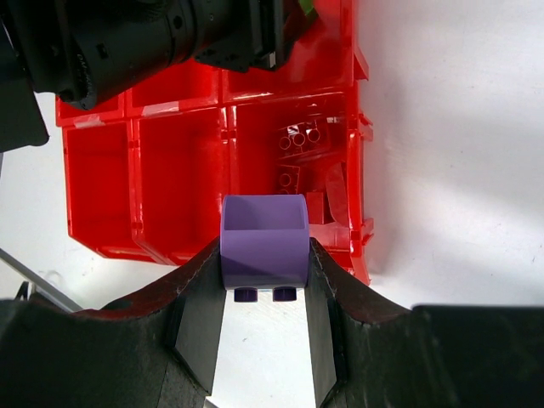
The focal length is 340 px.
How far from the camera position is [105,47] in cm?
13.1

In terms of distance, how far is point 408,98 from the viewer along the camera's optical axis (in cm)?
31.4

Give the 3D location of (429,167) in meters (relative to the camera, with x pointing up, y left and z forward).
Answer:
(0.032, -0.141, 0.310)

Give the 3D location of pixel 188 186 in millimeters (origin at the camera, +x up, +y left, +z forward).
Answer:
(20, 113, 417)

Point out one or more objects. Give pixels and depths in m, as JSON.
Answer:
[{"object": "purple lego", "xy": [264, 239], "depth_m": 0.123}]

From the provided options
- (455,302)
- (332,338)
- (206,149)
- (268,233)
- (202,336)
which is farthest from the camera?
(206,149)

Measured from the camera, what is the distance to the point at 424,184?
31.3 cm

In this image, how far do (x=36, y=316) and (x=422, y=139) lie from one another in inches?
12.87

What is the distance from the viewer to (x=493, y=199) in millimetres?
291

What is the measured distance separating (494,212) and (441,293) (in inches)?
3.46

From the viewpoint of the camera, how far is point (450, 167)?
30.3 cm

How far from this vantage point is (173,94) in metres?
0.39

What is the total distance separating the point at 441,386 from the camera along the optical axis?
0.03m

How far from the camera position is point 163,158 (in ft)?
1.25

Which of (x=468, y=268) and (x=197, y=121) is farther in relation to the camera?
(x=197, y=121)

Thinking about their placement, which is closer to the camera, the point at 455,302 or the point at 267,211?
the point at 267,211

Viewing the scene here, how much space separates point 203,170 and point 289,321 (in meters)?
0.21

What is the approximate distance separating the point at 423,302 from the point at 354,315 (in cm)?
29.5
